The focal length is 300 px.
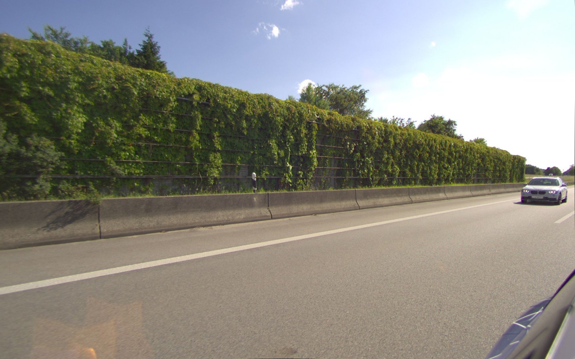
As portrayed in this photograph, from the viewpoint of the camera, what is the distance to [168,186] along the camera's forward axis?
32.3 feet

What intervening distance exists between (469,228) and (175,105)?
961 cm

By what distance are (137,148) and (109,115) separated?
1.20m

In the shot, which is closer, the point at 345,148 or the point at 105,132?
the point at 105,132

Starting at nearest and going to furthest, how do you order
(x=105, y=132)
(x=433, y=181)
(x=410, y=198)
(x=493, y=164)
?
1. (x=105, y=132)
2. (x=410, y=198)
3. (x=433, y=181)
4. (x=493, y=164)

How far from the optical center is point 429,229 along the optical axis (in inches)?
329

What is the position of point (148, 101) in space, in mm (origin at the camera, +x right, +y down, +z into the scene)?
(-4106, -2180, 9017)

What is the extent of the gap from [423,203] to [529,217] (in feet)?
17.1

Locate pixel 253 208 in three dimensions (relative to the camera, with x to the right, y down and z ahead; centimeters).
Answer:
(-99, 102, 973)

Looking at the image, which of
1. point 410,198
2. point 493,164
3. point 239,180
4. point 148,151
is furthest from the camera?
point 493,164

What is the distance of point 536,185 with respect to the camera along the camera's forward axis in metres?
17.6

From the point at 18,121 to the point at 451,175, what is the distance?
26494 millimetres

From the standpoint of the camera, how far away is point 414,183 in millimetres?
20291

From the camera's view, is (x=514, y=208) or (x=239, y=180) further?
(x=514, y=208)

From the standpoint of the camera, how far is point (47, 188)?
7.47 m

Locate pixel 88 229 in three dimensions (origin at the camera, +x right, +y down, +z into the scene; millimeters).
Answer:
(-4409, 1157, 6700)

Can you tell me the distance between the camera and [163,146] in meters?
9.57

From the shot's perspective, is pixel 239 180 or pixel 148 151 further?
pixel 239 180

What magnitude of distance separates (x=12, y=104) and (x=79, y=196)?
2544 mm

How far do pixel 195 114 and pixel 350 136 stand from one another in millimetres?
8557

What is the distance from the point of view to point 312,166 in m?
13.5

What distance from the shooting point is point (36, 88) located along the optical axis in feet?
24.1

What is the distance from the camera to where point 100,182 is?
8.46 metres
